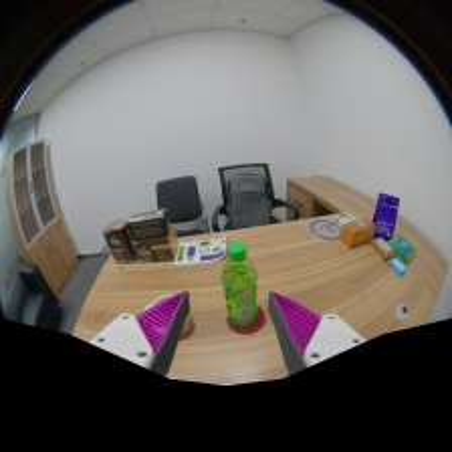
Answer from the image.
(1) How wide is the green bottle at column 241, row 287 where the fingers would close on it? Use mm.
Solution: 54
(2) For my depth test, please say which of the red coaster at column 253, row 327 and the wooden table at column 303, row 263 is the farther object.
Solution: wooden table
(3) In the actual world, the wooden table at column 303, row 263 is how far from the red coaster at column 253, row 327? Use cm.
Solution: 26.8
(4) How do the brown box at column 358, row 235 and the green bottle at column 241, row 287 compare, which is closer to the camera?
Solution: green bottle
